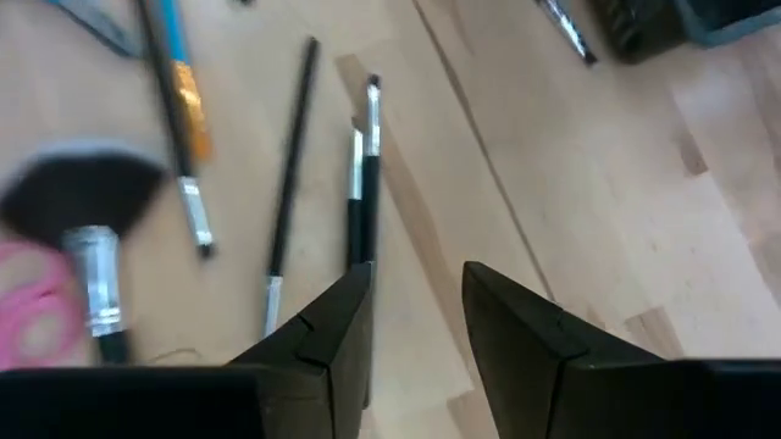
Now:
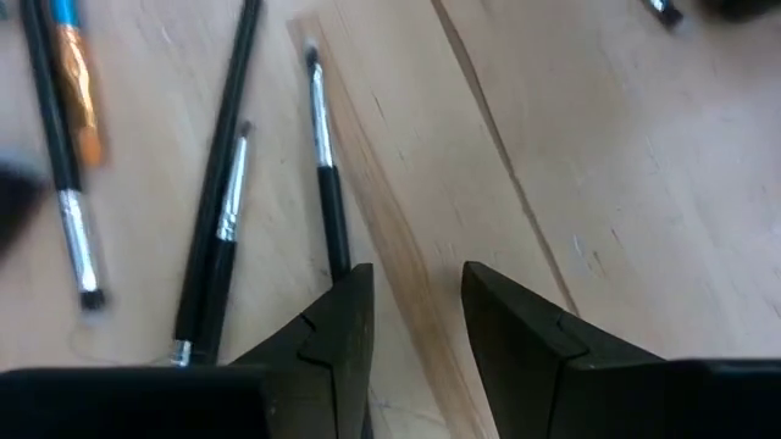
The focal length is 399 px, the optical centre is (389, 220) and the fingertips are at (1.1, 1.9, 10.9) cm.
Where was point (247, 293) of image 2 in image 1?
[315, 243]
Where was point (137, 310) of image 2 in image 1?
[237, 259]
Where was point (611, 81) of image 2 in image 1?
[553, 101]
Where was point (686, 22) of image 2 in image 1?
[600, 64]
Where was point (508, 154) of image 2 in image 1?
[487, 150]
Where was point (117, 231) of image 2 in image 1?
[221, 205]
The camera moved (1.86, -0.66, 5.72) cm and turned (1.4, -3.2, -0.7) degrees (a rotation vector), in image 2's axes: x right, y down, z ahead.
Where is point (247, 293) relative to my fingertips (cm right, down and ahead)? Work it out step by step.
Match in image 1: (315, 243)
Lens distortion: small
With the camera's turn undone = (315, 243) rotated by (-1.4, 3.2, 0.7) degrees = (337, 252)
Parallax in x = 337 - 247 = 90 px
Pixels from centre = 337 - 389 = -52 px
Depth = (focal length × move right - pixels from centre × move ahead) / parallax = (399 × 1.86 - (-52) × 5.72) / 90 = (742.14 - (-297.44)) / 90 = 1039.58 / 90 = 11.6 cm
Right of the camera = (x - centre x) × depth / focal length = (247 - 389) × 11.6 / 399 = -4.1 cm
Down from the camera = (y - centre y) × depth / focal length = (293 - 220) × 11.6 / 399 = 2.1 cm
Offset = (right, down, depth) - fingertips = (-4.1, 2.1, 11.6) - (1.1, 1.9, 10.9) = (-5.2, 0.2, 0.7) cm
Between the fingers? no
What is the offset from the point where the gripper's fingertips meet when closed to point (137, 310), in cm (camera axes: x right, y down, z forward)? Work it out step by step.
Match in image 1: (237, 259)
Lens distortion: small
With the camera's turn undone = (237, 259) rotated by (-1.4, 3.2, 0.7) degrees = (261, 266)
Parallax in x = 261 - 137 = 124 px
Pixels from centre = 261 - 389 = -128 px
Depth = (focal length × move right - pixels from centre × move ahead) / parallax = (399 × 1.86 - (-128) × 5.72) / 124 = (742.14 - (-732.16)) / 124 = 1474.3 / 124 = 11.9 cm
Right of the camera = (x - centre x) × depth / focal length = (137 - 389) × 11.9 / 399 = -7.5 cm
Down from the camera = (y - centre y) × depth / focal length = (310 - 220) × 11.9 / 399 = 2.7 cm
Offset = (right, down, depth) - fingertips = (-7.5, 2.7, 11.9) - (1.1, 1.9, 10.9) = (-8.6, 0.8, 1.0) cm
Between the fingers? no
